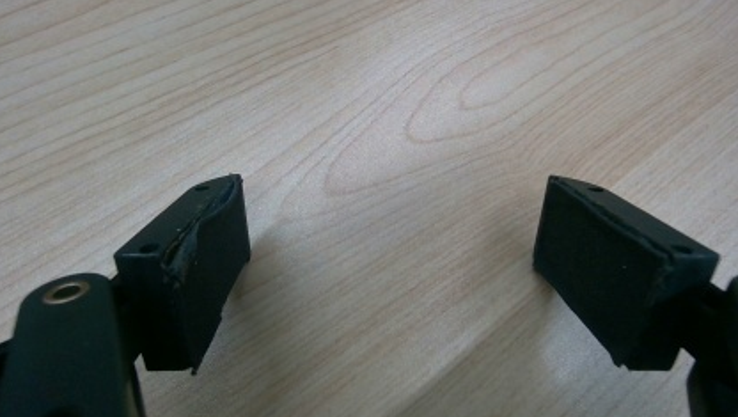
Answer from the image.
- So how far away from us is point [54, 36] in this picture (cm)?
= 13.9
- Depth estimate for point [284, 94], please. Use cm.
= 13.2
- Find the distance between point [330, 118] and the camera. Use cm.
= 13.0
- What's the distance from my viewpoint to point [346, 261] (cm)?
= 11.3
